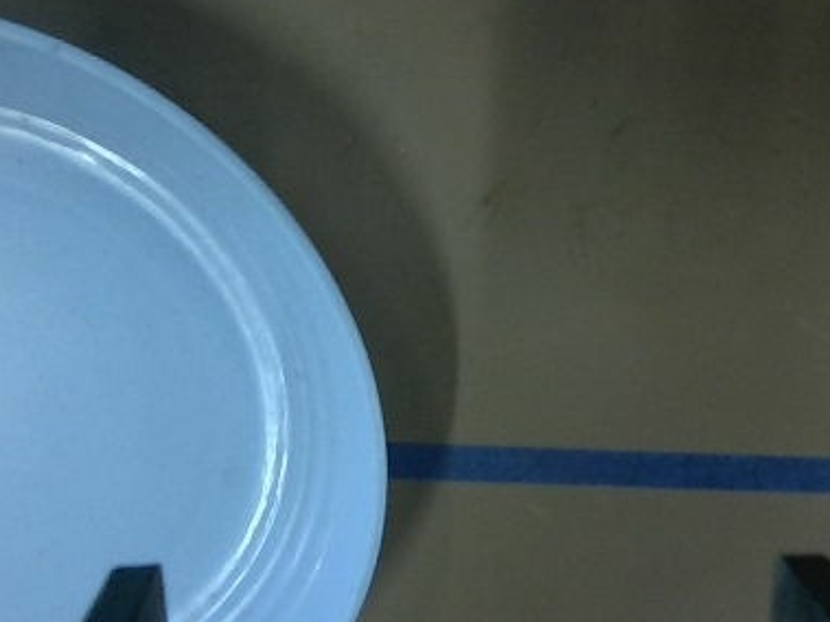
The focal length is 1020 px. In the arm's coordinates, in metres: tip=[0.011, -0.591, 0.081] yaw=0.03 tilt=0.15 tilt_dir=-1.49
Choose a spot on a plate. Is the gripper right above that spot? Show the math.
Plate: at (16, 344)
Spot straight below the gripper: (436, 382)
Gap right in the picture ≈ -0.094 m
Gap up in the picture ≈ 0.015 m
Picture right, in the arm's axes = (cos(yaw), sin(yaw)) = (cos(0.03), sin(0.03)) = (1.000, 0.030)
Picture up, in the arm's axes = (-sin(yaw), cos(yaw)) = (-0.030, 1.000)
Move = gap right × picture right + gap up × picture up = -0.094 × (1.000, 0.030) + 0.015 × (-0.030, 1.000) = (-0.094, 0.012) m
New position = tip + move = (0.011, -0.591) + (-0.094, 0.012) = (-0.083, -0.579) m
Distance to move = √((-0.094)² + 0.012²) = 0.095 m
Lined up (within 0.02 m)? 0.095 ≥ 0.02, so no
